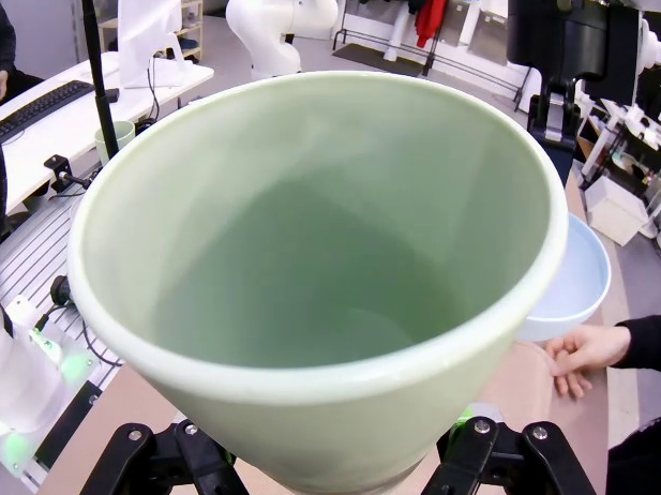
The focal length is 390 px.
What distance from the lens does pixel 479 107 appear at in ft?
0.275

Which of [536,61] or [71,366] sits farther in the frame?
[71,366]

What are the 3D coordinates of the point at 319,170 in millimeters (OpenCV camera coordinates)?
(-3, -23, 118)

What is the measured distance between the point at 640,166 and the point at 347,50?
2.952 meters

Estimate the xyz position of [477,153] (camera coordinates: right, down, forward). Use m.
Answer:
(0.036, -0.023, 0.089)

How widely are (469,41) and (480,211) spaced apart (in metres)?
4.063

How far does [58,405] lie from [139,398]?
0.734ft

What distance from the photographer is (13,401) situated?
360 mm

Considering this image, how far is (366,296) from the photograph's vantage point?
14.0 centimetres

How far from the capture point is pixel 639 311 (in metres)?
1.813

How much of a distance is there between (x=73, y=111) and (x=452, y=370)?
3.839 ft

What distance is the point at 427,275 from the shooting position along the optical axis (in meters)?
0.121

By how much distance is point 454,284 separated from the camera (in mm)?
110

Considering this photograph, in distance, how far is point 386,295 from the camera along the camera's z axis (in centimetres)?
13.6

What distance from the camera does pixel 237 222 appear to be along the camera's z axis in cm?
11.6

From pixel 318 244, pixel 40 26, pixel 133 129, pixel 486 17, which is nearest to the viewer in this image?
pixel 318 244

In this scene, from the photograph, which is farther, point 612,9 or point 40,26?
point 40,26

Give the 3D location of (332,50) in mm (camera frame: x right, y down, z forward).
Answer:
(21, -2015, 3646)

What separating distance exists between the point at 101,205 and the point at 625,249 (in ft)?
9.854

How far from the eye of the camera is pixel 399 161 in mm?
110

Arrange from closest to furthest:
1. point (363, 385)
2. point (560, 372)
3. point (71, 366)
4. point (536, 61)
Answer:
point (363, 385) < point (536, 61) < point (560, 372) < point (71, 366)

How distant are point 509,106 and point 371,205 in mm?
4040
